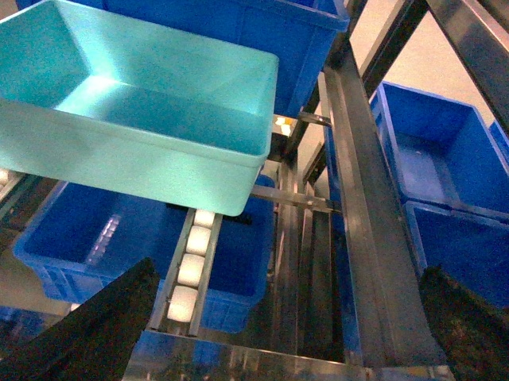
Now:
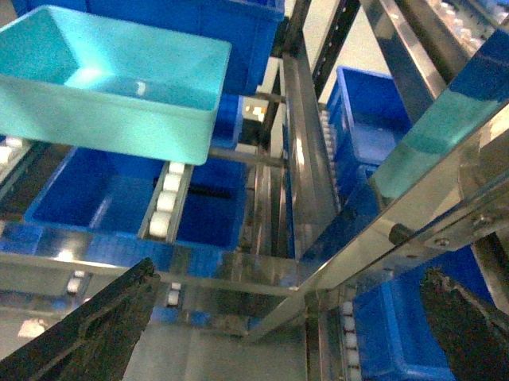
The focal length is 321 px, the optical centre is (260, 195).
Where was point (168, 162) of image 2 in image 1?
[194, 209]
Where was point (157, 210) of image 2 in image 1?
[179, 283]
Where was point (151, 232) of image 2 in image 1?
[172, 317]
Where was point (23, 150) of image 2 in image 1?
[8, 185]
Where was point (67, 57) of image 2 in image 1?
[75, 61]
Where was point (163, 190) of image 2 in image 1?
[187, 251]
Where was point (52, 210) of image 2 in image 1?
[48, 237]
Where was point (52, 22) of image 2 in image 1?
[59, 18]
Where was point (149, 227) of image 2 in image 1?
[170, 310]
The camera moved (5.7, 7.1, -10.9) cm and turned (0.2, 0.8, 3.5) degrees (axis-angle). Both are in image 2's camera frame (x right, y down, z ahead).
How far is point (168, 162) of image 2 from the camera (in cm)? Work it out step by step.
Same point in image 1: (194, 209)
Lens distortion: small
Without the rotation = (194, 209) rotated by (-0.2, -0.8, -3.5) degrees = (190, 214)
Disparity in y = 214 - 162 = 52 px
Pixels from centre = 214 - 195 = 19 px
Depth = (focal length * move down - pixels from centre * move ahead) / disparity = (321 * 7.1 - 19 * (-10.9)) / 52 = (2279.1 - (-207.1)) / 52 = 2486.2 / 52 = 47.8 cm
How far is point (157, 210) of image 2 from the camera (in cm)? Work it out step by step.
Same point in image 1: (179, 283)
Lens distortion: small
Without the rotation = (179, 283) rotated by (-0.2, -0.8, -3.5) degrees = (180, 289)
Disparity in y = 289 - 210 = 79 px
Pixels from centre = 289 - 195 = 94 px
Depth = (focal length * move down - pixels from centre * move ahead) / disparity = (321 * 7.1 - 94 * (-10.9)) / 79 = (2279.1 - (-1024.6)) / 79 = 3303.7 / 79 = 41.8 cm
